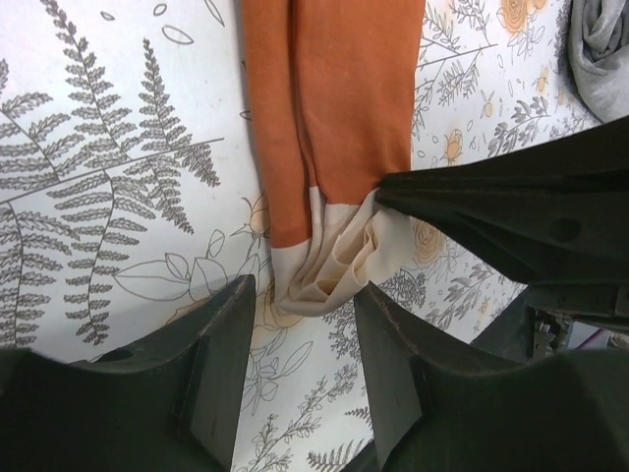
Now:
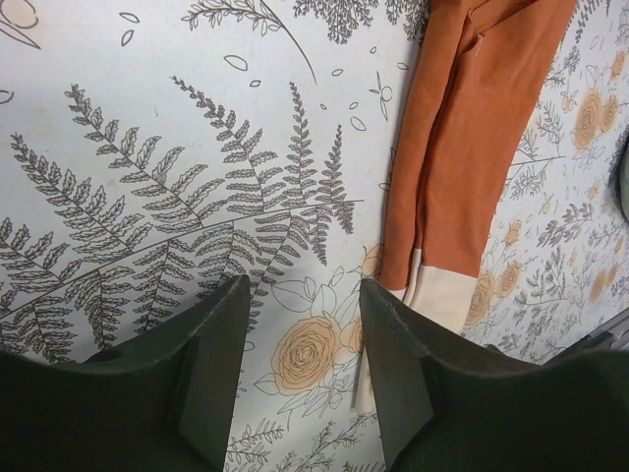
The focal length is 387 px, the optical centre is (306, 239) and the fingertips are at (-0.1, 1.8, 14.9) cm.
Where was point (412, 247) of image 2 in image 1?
[305, 187]
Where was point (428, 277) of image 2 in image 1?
[338, 219]
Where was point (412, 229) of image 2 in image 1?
[296, 163]
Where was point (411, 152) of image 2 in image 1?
[262, 61]
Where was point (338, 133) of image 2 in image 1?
[148, 51]
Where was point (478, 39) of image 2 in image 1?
out of view
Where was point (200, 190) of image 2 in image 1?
out of view
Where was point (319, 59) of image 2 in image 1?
out of view
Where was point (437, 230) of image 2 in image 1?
[334, 159]
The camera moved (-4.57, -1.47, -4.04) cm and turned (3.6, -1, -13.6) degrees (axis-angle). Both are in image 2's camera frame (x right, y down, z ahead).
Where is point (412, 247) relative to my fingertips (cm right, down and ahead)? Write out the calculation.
Same point in image 1: (305, 187)
Lens distortion: small
Corrected for the turn = (305, 187) rotated by (-3.6, 1, 13.6) degrees = (321, 213)
Disparity in x = 321 − 412 = -91 px
Pixels from centre = 321 − 306 = 15 px
Depth = (focal length × move right − pixels from centre × move ahead) ÷ disparity = (387 × (-4.57) − 15 × (-4.04)) ÷ (-91) = (-1768.59 − (-60.6)) ÷ (-91) = -1707.99 ÷ (-91) = 18.8 cm
Right of the camera = (x − centre x) × depth ÷ focal length = (412 − 306) × 18.8 ÷ 387 = 5.1 cm
Down from the camera = (y − centre y) × depth ÷ focal length = (247 − 239) × 18.8 ÷ 387 = 0.4 cm
From the fingertips = (right, down, depth) − fingertips = (5.1, 0.4, 18.8) − (-0.1, 1.8, 14.9) = (5.2, -1.4, 3.9) cm
If I closed now, would that point be between the fingertips? no
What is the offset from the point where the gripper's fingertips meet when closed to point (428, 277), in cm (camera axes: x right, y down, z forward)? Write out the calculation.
Same point in image 1: (338, 219)
Lens distortion: small
Corrected for the turn = (338, 219) rotated by (-3.6, 1, 13.6) degrees = (346, 252)
Disparity in x = 346 − 428 = -82 px
Pixels from centre = 346 − 306 = 40 px
Depth = (focal length × move right − pixels from centre × move ahead) ÷ disparity = (387 × (-4.57) − 40 × (-4.04)) ÷ (-82) = (-1768.59 − (-161.6)) ÷ (-82) = -1606.99 ÷ (-82) = 19.6 cm
Right of the camera = (x − centre x) × depth ÷ focal length = (428 − 306) × 19.6 ÷ 387 = 6.2 cm
Down from the camera = (y − centre y) × depth ÷ focal length = (277 − 239) × 19.6 ÷ 387 = 1.9 cm
From the fingertips = (right, down, depth) − fingertips = (6.2, 1.9, 19.6) − (-0.1, 1.8, 14.9) = (6.3, 0.1, 4.7) cm
If I closed now, would that point be between the fingertips? no
